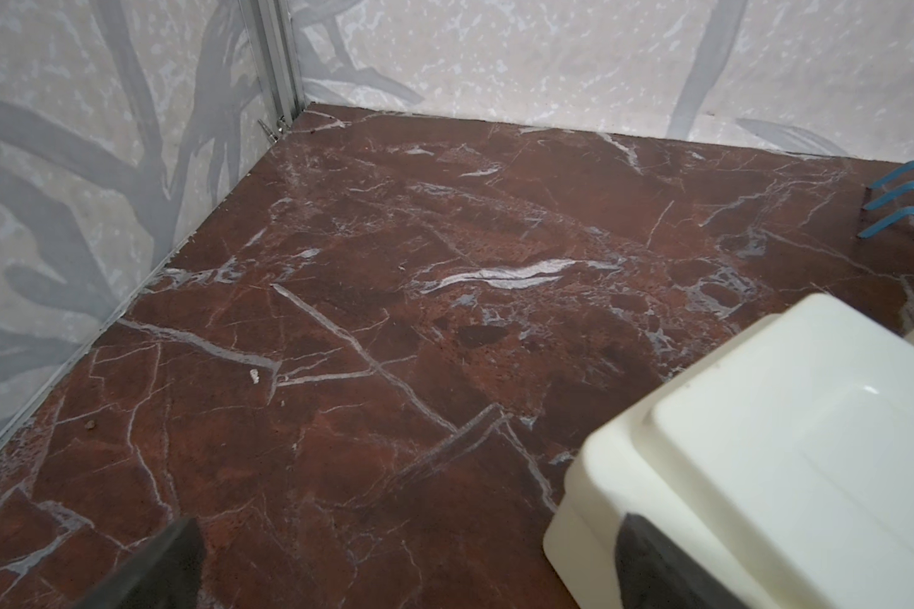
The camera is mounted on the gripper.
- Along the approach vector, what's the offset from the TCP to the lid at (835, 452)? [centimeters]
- 0.9 cm or so.
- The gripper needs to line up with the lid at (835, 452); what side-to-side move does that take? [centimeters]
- Maybe 9.7 cm right.
